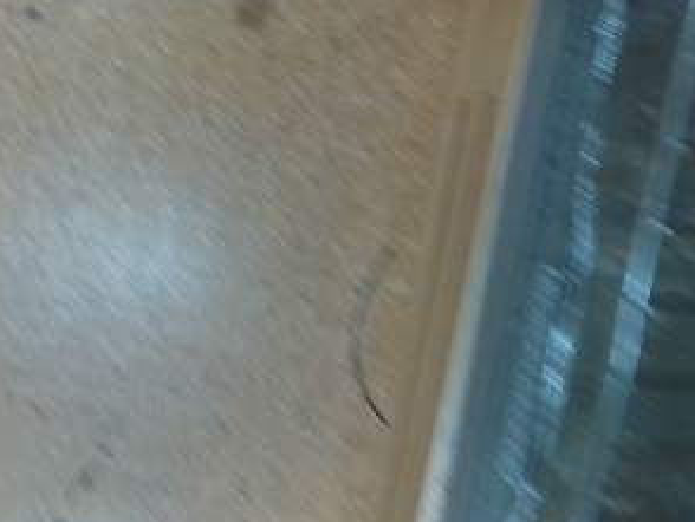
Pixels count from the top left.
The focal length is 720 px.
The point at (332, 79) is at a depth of 26.9 centimetres.
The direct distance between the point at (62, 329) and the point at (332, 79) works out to 13.5 centimetres.
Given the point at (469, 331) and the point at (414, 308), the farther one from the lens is the point at (414, 308).
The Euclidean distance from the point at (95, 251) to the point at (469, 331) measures 13.8 centimetres.
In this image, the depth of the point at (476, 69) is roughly 25.3 centimetres.
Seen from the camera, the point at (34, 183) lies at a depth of 25.8 centimetres.
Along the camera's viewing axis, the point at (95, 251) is 26.6 centimetres out.
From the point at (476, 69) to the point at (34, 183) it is 16.0 centimetres.
